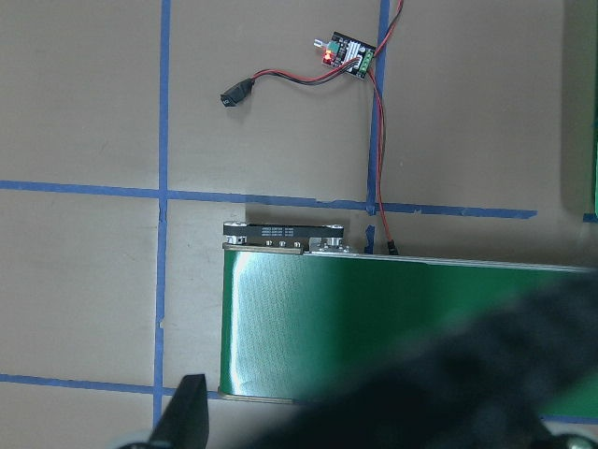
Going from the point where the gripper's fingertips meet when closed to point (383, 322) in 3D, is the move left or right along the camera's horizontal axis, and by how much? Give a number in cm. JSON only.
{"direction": "right", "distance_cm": 6.9}

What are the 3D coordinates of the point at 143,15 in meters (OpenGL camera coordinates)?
(-0.177, 0.236, -0.484)

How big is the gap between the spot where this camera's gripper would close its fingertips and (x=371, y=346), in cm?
28.8

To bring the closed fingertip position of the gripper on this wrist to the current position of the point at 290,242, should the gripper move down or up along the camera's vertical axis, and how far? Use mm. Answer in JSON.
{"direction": "up", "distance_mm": 41}

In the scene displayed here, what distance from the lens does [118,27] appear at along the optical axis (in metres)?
0.487

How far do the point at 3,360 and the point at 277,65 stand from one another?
0.489m

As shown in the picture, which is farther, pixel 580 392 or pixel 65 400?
pixel 65 400

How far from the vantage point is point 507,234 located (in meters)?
0.490

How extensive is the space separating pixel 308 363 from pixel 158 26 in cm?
40.2

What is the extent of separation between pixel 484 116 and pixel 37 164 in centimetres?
51.4

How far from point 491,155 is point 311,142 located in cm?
20.0

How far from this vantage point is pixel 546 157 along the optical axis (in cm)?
48.0

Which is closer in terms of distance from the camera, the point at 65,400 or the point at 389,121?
the point at 389,121

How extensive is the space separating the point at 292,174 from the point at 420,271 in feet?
0.581

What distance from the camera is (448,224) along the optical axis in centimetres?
49.2

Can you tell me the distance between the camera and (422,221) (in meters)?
0.493

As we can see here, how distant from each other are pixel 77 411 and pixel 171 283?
20.4 cm

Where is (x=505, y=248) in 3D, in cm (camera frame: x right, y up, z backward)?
(23.1, -2.5, -49.2)

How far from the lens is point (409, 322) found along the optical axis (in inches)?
16.93

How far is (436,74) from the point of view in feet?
1.562

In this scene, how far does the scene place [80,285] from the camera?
519mm

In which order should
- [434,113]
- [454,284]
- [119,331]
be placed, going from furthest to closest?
[119,331] → [434,113] → [454,284]

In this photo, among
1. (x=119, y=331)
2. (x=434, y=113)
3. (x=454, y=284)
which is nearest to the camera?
(x=454, y=284)

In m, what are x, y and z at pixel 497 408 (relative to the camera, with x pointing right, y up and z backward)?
(0.056, -0.052, -0.124)

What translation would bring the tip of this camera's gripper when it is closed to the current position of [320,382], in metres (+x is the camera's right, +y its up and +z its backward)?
(0.006, -0.101, -0.281)

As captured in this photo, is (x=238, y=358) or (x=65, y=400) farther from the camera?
(x=65, y=400)

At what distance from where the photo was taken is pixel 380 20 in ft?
1.552
